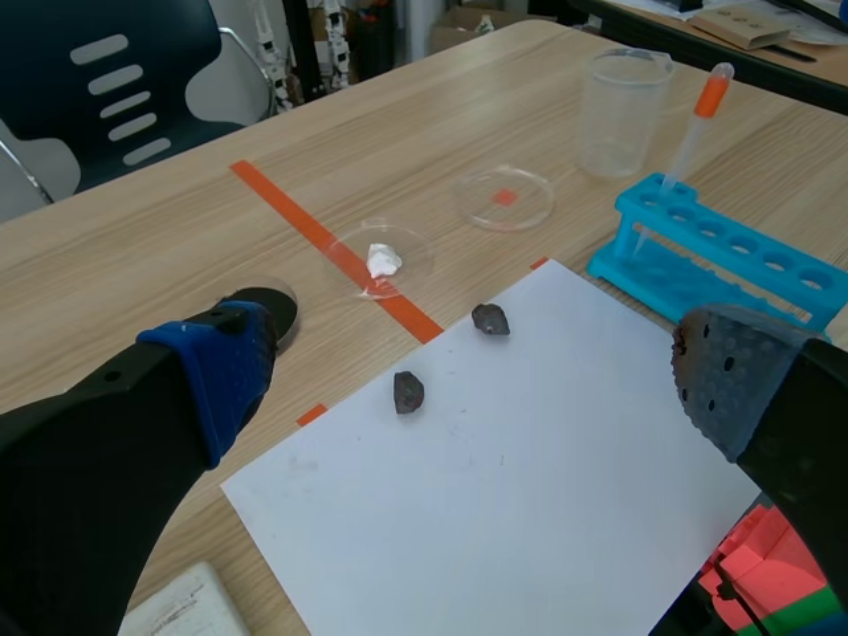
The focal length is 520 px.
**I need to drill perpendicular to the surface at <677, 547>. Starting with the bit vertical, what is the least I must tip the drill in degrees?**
1

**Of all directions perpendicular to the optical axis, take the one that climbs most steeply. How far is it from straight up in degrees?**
48

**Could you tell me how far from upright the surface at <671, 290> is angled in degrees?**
82

